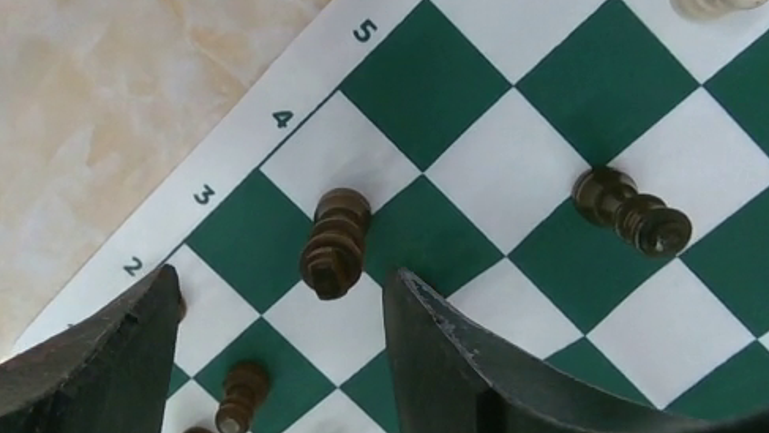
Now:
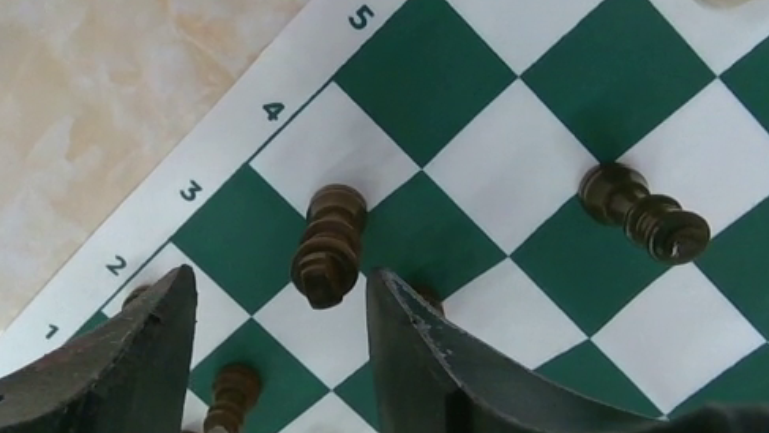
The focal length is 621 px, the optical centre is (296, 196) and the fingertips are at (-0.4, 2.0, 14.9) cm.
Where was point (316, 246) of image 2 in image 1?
[322, 241]
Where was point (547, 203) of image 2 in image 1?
[542, 205]
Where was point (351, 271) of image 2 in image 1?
[355, 265]
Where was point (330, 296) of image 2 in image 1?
[336, 287]
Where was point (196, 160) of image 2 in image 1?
[209, 165]
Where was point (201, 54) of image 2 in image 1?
[214, 66]
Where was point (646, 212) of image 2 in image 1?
[633, 210]
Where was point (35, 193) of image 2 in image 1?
[57, 197]
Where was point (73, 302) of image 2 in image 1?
[91, 302]
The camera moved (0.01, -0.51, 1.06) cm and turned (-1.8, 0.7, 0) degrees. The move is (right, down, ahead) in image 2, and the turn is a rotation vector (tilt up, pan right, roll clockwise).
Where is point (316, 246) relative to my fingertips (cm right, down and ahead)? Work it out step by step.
Same point in image 1: (322, 241)
Lens distortion: small
Corrected for the turn = (322, 241) rotated by (1.8, -0.7, 0) degrees = (314, 221)
Disparity in y = 221 − 246 = -25 px
Pixels from centre = 221 − 196 = 25 px
Depth = (focal length × move down − pixels from centre × move ahead) ÷ disparity = (621 × (-0.51) − 25 × 1.06) ÷ (-25) = (-316.71 − 26.5) ÷ (-25) = -343.21 ÷ (-25) = 13.7 cm
Right of the camera = (x − centre x) × depth ÷ focal length = (316 − 296) × 13.7 ÷ 621 = 0.4 cm
Down from the camera = (y − centre y) × depth ÷ focal length = (246 − 196) × 13.7 ÷ 621 = 1.1 cm
Offset = (right, down, depth) − fingertips = (0.4, 1.1, 13.7) − (-0.4, 2.0, 14.9) = (0.8, -0.9, -1.2) cm
Is that point where the fingertips would close? maybe
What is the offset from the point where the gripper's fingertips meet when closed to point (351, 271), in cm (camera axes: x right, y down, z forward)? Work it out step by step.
Same point in image 1: (355, 265)
Lens distortion: small
Corrected for the turn = (355, 265) rotated by (1.8, -0.7, 0) degrees = (347, 245)
Disparity in y = 245 − 271 = -26 px
Pixels from centre = 245 − 196 = 49 px
Depth = (focal length × move down − pixels from centre × move ahead) ÷ disparity = (621 × (-0.51) − 49 × 1.06) ÷ (-26) = (-316.71 − 51.94) ÷ (-26) = -368.65 ÷ (-26) = 14.2 cm
Right of the camera = (x − centre x) × depth ÷ focal length = (351 − 296) × 14.2 ÷ 621 = 1.3 cm
Down from the camera = (y − centre y) × depth ÷ focal length = (271 − 196) × 14.2 ÷ 621 = 1.7 cm
Offset = (right, down, depth) − fingertips = (1.3, 1.7, 14.2) − (-0.4, 2.0, 14.9) = (1.7, -0.3, -0.7) cm
Is that point where the fingertips would close? yes
